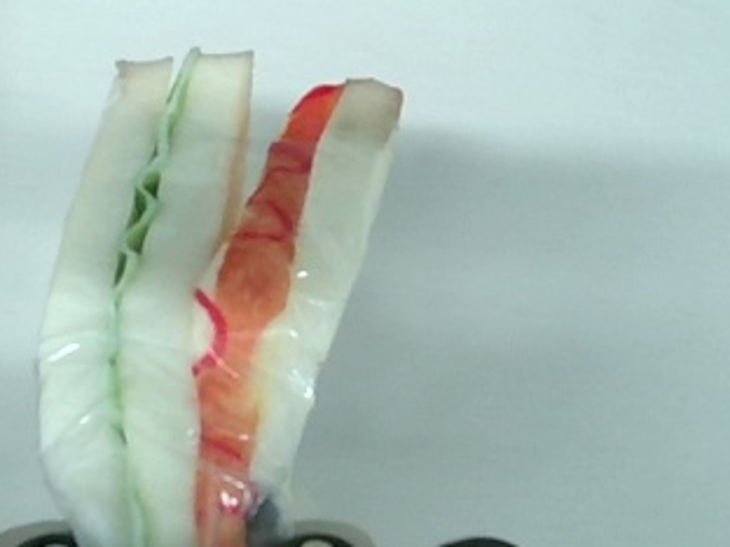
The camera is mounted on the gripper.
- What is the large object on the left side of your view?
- A sandwich in clear plastic
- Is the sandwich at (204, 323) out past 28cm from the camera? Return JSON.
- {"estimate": false}
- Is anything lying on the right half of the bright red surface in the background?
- The background is pale grey-white, not red.
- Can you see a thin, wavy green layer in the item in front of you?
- Yes, a thin, wavy green layer is visible.
